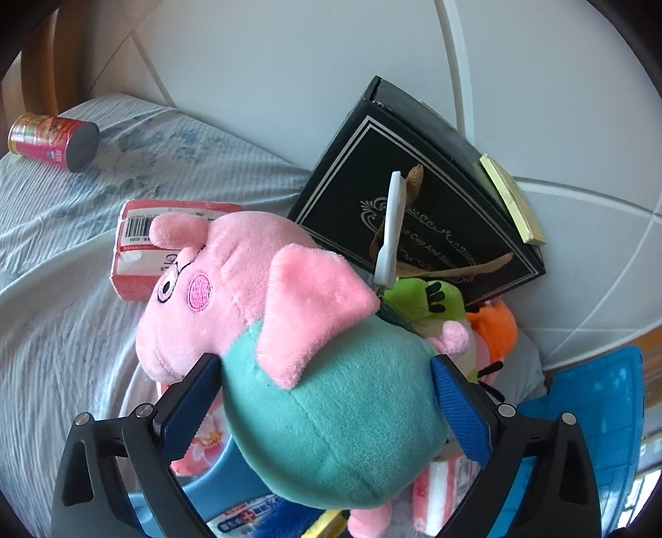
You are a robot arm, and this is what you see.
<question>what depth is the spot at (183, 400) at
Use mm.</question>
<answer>About 71 millimetres</answer>
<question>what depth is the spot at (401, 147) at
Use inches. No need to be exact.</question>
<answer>About 7 inches</answer>
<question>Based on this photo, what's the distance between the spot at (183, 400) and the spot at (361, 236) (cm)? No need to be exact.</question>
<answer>About 24 centimetres</answer>
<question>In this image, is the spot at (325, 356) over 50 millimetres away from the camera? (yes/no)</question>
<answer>Yes</answer>
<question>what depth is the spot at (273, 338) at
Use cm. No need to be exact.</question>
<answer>About 8 centimetres</answer>
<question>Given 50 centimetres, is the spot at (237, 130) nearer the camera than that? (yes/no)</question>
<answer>Yes</answer>
